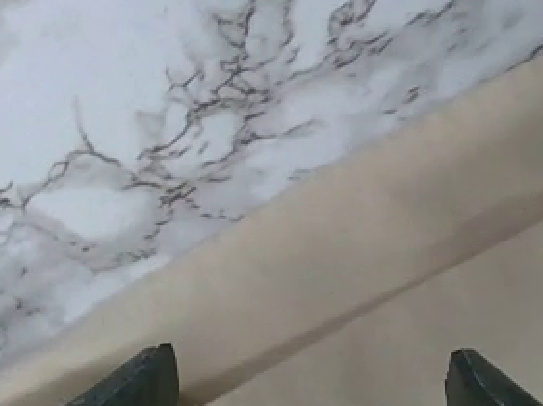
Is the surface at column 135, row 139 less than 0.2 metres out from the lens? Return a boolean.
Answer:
false
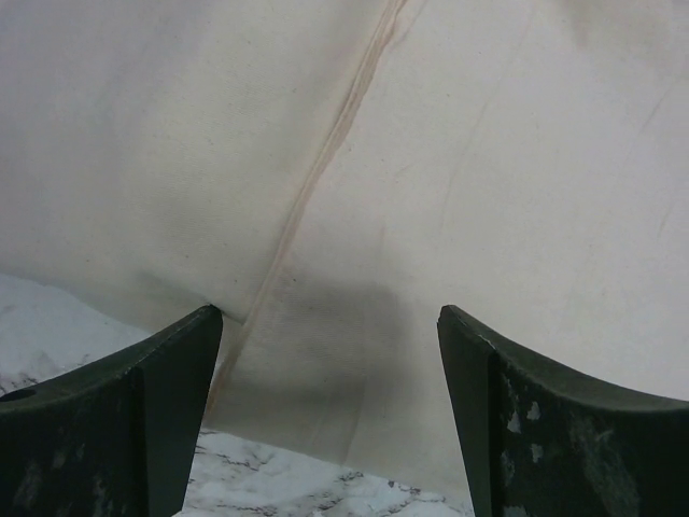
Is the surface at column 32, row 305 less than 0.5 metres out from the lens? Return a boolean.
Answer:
true
